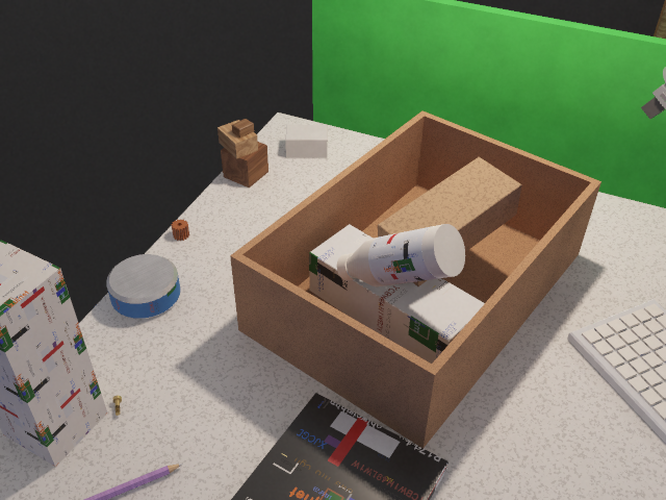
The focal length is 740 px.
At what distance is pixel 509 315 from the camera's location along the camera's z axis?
0.81 metres

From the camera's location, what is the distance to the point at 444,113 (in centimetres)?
129.9

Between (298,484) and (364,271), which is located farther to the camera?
(364,271)

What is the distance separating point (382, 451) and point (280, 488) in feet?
0.35

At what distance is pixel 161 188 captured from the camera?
103.90 inches

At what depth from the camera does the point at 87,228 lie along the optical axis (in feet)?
8.10

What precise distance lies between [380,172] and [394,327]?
0.779ft

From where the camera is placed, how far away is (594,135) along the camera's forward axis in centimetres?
121.0

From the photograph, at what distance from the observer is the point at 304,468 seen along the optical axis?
2.371 feet

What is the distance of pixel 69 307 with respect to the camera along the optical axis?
672 mm

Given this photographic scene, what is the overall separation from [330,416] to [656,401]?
347 millimetres

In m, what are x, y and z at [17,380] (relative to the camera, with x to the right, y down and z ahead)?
(-0.277, 0.114, 0.646)

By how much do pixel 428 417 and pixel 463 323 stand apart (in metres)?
0.12

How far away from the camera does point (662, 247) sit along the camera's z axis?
3.259ft

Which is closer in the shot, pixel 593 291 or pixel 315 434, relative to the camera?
pixel 315 434

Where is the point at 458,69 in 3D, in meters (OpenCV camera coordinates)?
(0.210, -0.303, 1.236)
